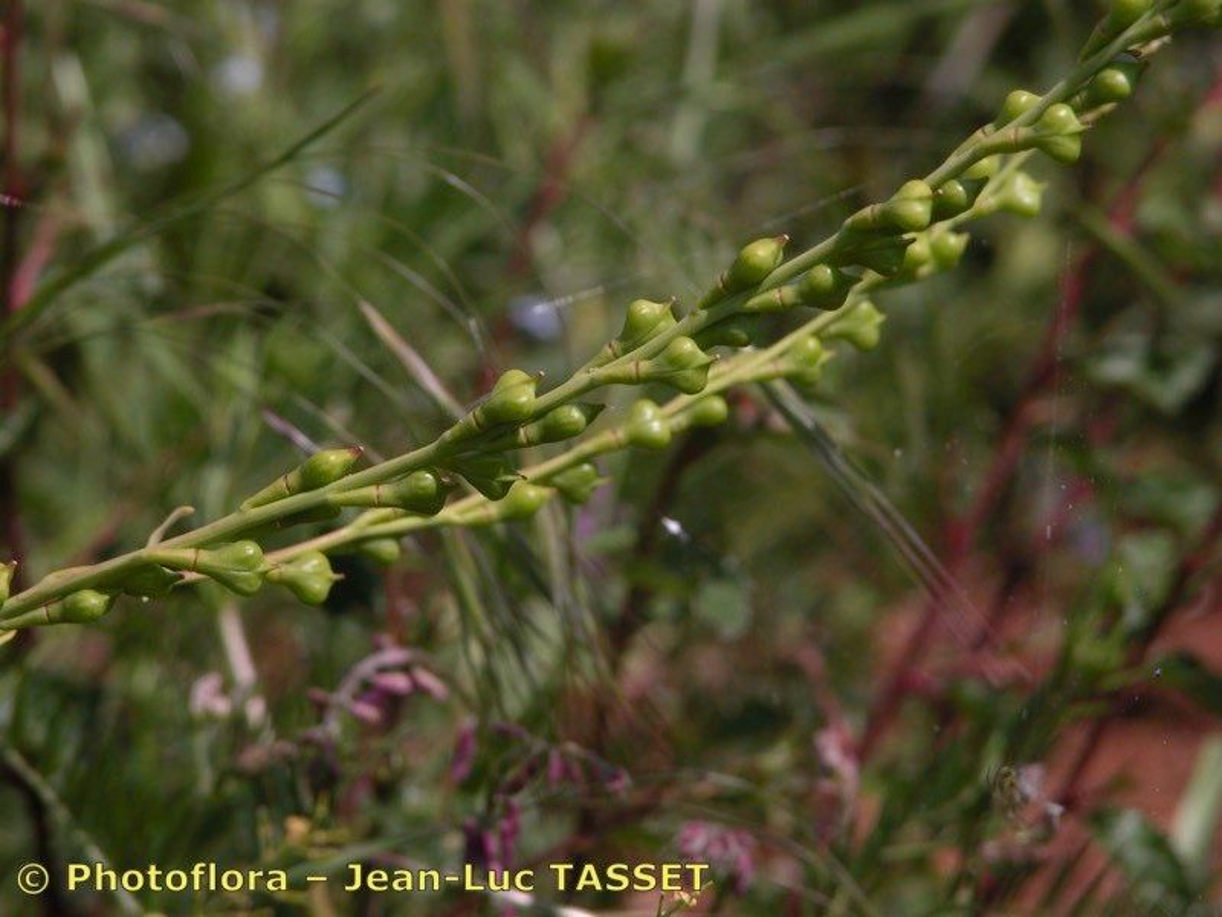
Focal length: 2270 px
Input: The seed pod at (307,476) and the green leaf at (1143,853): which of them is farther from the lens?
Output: the green leaf
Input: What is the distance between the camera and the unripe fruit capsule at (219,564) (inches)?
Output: approx. 5.2 in
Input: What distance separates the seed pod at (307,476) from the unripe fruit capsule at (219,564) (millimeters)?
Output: approx. 7 mm
